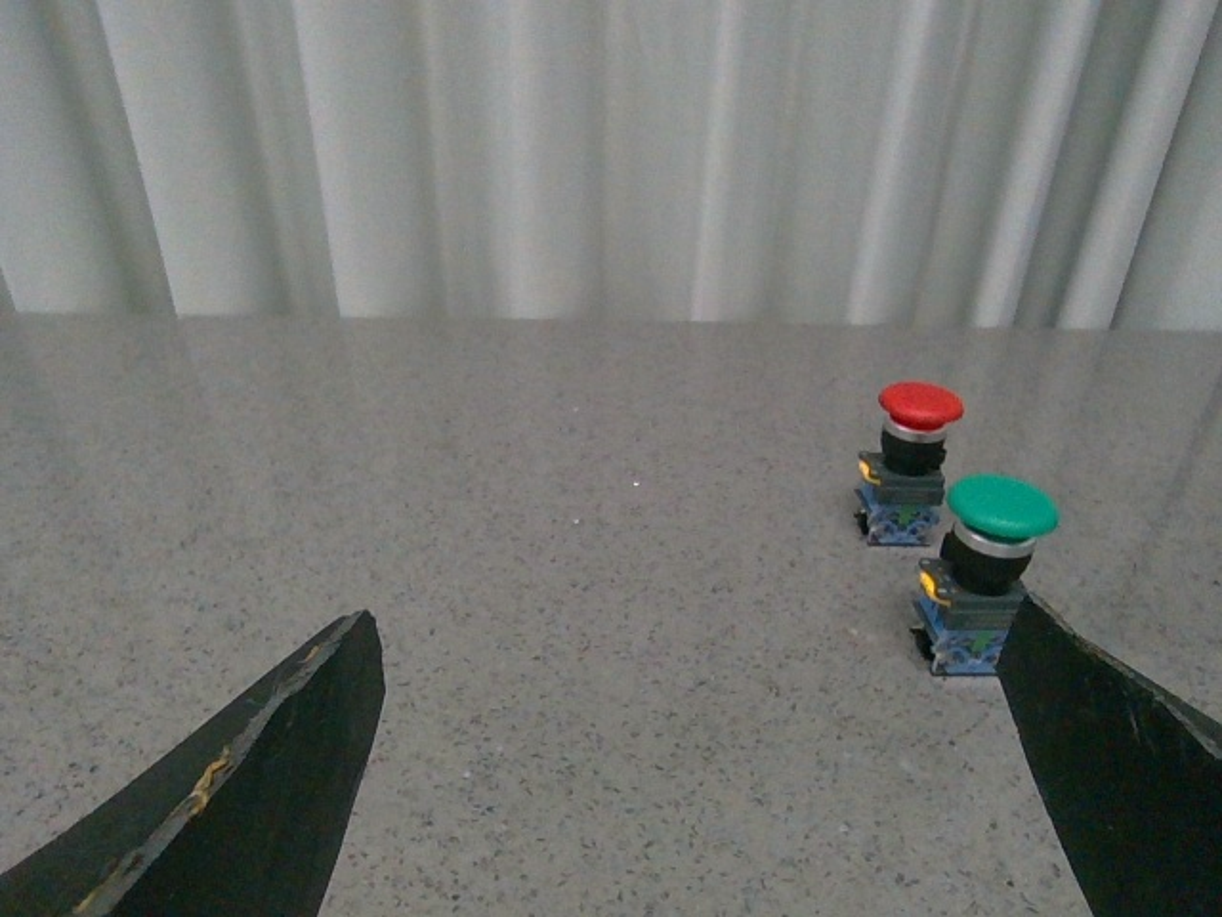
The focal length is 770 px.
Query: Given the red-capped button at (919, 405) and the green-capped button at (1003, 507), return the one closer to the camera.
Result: green-capped button
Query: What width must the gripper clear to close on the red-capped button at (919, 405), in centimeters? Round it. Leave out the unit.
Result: 4
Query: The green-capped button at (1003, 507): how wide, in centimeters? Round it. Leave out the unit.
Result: 4
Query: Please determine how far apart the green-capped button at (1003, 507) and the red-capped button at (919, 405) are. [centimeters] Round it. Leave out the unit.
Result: 9
